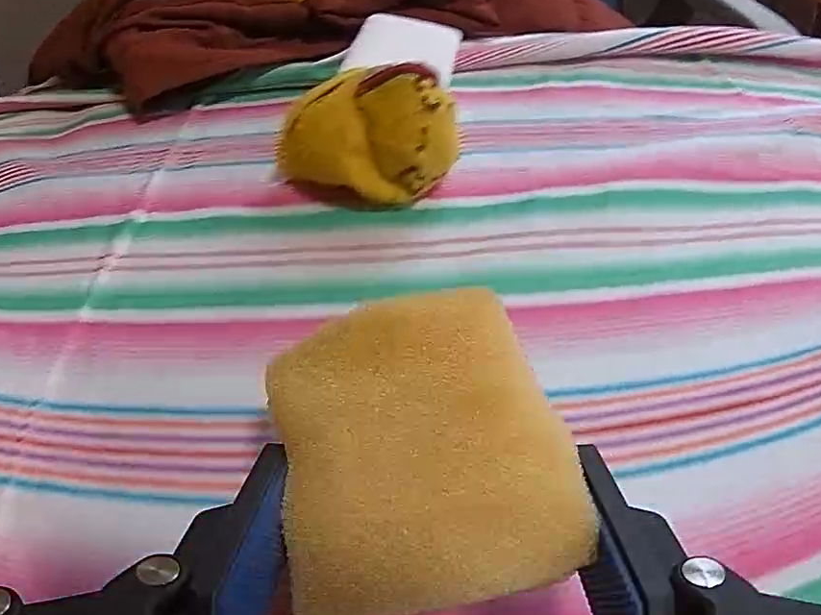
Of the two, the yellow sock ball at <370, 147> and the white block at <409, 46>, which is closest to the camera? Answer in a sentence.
From the camera's viewpoint, the closer of the yellow sock ball at <370, 147> and the white block at <409, 46> is the yellow sock ball.

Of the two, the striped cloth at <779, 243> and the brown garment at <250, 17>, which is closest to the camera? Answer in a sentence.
From the camera's viewpoint, the closer of the striped cloth at <779, 243> and the brown garment at <250, 17> is the striped cloth.

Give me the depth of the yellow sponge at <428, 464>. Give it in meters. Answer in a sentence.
The yellow sponge at <428, 464> has a depth from the camera of 0.10 meters.

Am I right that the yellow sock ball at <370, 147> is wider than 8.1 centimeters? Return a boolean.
false

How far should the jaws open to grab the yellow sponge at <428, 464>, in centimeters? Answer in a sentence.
Edge to edge, the yellow sponge at <428, 464> spans 5 centimeters.

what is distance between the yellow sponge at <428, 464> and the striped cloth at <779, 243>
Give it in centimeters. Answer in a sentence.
From the yellow sponge at <428, 464> to the striped cloth at <779, 243> it is 21 centimeters.

